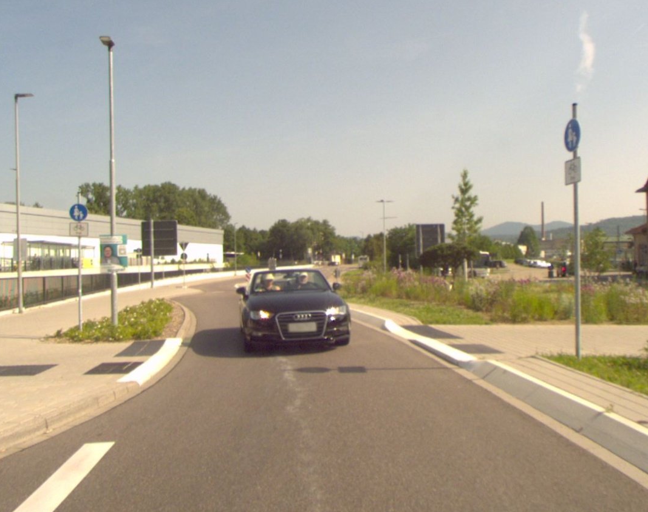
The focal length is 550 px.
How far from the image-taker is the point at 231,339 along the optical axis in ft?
38.6

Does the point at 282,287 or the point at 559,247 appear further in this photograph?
the point at 559,247

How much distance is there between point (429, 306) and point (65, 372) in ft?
34.7

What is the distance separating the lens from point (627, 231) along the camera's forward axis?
60488 mm

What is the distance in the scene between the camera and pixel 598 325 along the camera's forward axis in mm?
12063

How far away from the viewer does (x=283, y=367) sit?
8330 mm

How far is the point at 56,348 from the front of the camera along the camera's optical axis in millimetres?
11232

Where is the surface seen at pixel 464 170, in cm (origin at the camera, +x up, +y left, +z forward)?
(489, -820, 3194)

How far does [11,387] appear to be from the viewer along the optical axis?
23.8 ft

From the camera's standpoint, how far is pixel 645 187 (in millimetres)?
53195

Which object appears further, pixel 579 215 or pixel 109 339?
pixel 109 339

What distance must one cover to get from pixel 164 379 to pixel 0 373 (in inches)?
102

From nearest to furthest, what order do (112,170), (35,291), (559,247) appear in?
(112,170) → (35,291) → (559,247)

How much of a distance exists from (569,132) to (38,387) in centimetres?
755

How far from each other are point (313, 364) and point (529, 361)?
3.16 m

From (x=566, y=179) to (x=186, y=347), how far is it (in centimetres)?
756

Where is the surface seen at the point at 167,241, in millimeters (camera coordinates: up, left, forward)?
(1190, 12847, 45884)

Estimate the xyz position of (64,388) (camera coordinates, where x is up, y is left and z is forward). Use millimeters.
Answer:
(-1716, 3344, 7186)

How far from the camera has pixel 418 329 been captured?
37.4 ft

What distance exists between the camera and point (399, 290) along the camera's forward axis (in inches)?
778

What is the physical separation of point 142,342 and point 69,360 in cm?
168

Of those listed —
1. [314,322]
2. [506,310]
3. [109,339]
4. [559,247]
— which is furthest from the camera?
[559,247]

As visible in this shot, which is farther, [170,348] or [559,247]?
[559,247]
